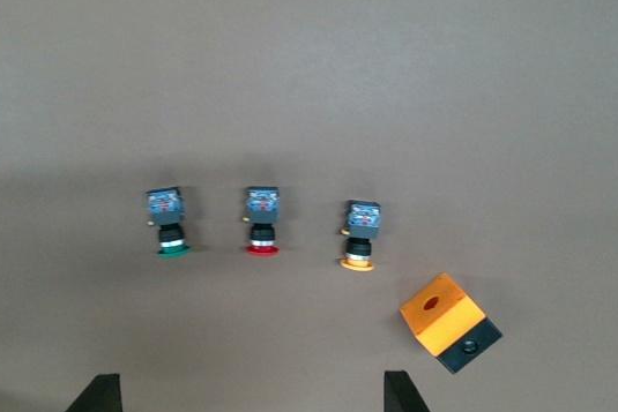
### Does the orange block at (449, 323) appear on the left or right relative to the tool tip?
right

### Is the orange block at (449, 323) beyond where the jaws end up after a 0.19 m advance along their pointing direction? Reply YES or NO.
YES

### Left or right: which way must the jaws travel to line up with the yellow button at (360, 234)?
right

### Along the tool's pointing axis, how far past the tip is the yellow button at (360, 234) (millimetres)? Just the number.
345

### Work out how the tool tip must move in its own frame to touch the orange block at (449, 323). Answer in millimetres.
194 right, then 91 down, then 305 forward

